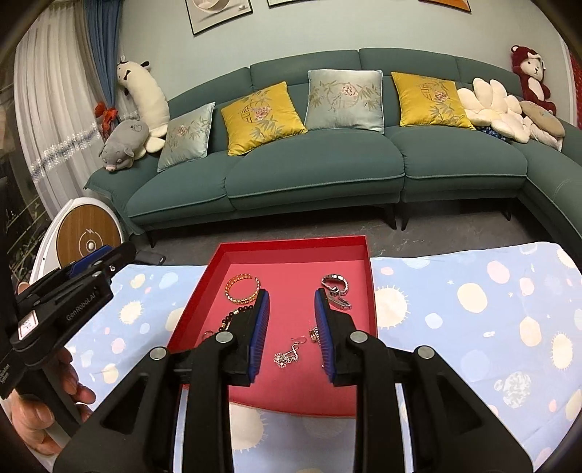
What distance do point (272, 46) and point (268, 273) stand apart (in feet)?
4.986

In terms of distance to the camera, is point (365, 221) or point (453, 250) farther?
point (365, 221)

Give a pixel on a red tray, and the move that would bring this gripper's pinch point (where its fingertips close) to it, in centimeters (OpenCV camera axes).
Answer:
[204,287], offset (-13.1, 4.0, 18.3)

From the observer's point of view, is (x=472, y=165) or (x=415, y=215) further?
(x=415, y=215)

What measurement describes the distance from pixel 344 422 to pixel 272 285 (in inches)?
8.84

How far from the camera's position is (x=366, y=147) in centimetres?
78.9

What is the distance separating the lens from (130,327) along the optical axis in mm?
310

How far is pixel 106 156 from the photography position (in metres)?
0.904

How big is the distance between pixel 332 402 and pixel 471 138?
1.085 meters

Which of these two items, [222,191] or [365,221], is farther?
[365,221]

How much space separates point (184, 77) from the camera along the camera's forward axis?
1259mm

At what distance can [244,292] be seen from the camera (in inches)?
13.22

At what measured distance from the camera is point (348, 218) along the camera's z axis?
3.579ft

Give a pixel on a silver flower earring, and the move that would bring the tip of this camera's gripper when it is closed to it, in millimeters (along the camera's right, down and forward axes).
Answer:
(288, 355), offset (-4, 107, 113)

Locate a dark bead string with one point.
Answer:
(229, 317)

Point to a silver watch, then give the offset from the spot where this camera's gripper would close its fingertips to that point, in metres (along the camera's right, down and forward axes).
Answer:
(336, 287), offset (0.061, 0.034, 0.169)

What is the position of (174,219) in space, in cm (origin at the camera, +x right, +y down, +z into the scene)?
(-57.4, -8.3, 99.8)

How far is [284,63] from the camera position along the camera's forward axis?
1099 millimetres

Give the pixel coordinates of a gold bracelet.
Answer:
[241,289]

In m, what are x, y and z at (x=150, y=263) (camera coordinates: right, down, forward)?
(-0.810, 0.158, 1.096)

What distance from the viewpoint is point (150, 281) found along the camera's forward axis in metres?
0.406

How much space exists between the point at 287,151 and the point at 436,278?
0.787 m
